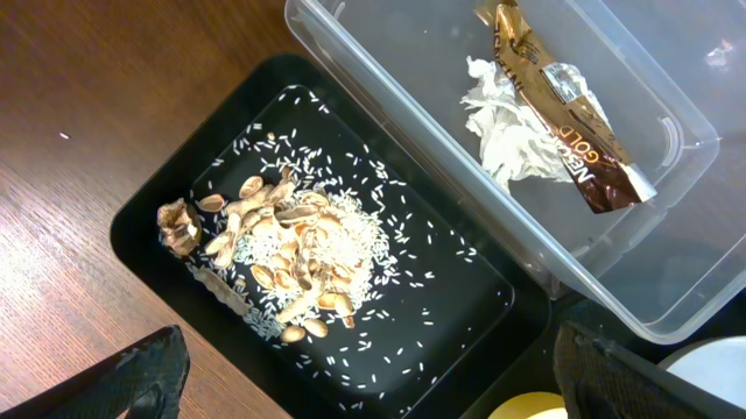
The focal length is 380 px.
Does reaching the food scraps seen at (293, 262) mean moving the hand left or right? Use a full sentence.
Aligning the TCP with the food scraps seen at (293, 262) requires a shift to the left.
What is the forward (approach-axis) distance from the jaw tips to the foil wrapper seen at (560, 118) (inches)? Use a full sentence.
The approach depth from the fingertips to the foil wrapper seen at (560, 118) is about 7.1 in.
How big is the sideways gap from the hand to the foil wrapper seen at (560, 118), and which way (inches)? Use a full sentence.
The side offset from the fingertips to the foil wrapper seen at (560, 118) works out to 4.9 in right.
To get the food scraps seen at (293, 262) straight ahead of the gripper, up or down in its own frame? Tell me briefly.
You'd move down.
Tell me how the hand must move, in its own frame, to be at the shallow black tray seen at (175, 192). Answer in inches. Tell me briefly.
Move 5.8 in left, 1.5 in down and 7.3 in forward.
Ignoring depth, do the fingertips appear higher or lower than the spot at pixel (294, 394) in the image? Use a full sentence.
In the image, the fingertips appear higher than the spot at pixel (294, 394).
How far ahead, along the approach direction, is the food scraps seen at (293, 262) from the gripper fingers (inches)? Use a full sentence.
Along the gripper's pointing direction, the food scraps seen at (293, 262) lies ahead of the fingertips by 6.8 in.
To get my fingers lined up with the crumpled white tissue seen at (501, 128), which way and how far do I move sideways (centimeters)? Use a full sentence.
The side-to-side move that centers the gripper on the crumpled white tissue seen at (501, 128) is 9.0 cm right.
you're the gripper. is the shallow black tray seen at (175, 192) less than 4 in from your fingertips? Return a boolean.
false
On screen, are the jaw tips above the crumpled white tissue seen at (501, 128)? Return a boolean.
False.
